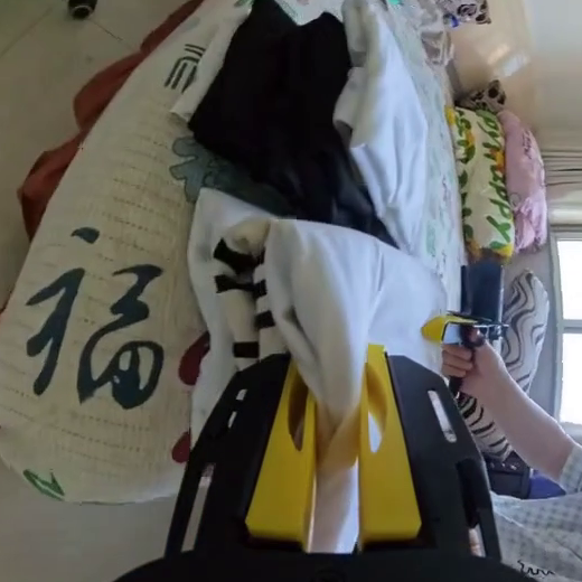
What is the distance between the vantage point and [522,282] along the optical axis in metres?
1.804

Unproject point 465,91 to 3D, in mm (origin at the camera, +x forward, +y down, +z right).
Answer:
(2223, -1829, 1432)

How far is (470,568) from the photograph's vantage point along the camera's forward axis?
36 millimetres

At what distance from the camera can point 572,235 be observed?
7.095ft

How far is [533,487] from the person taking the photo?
1.089m

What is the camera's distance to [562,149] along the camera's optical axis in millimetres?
2113

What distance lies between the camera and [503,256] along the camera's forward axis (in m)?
1.867

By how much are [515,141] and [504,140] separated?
0.089 m

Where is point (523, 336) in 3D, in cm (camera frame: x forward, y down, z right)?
(157.0, 23.9, 141.1)

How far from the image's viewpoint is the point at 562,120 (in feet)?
7.015

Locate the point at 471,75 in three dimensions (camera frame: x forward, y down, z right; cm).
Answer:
(207.8, -191.3, 142.9)

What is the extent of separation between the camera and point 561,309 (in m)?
1.975

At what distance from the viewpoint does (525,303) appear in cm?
168.6

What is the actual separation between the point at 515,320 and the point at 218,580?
2121 mm
